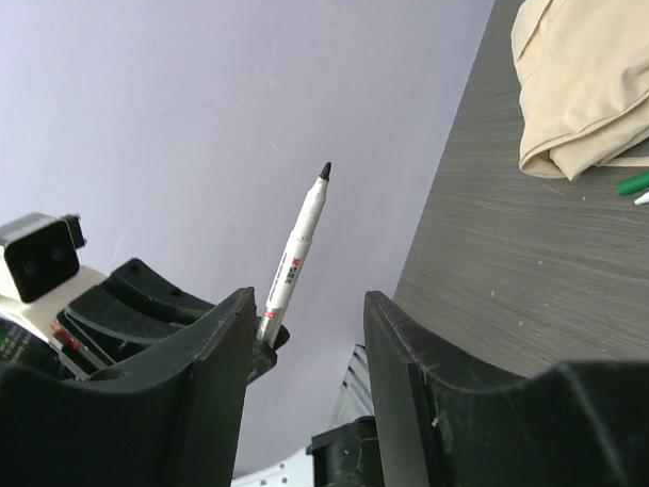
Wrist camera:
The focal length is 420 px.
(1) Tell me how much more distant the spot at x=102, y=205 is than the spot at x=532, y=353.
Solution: roughly 21.6 centimetres
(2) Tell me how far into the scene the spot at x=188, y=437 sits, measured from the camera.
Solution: roughly 7.1 centimetres
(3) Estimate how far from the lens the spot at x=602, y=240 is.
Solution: roughly 37.0 centimetres
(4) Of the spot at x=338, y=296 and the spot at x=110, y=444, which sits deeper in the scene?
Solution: the spot at x=338, y=296
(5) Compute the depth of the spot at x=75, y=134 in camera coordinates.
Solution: roughly 59.5 centimetres
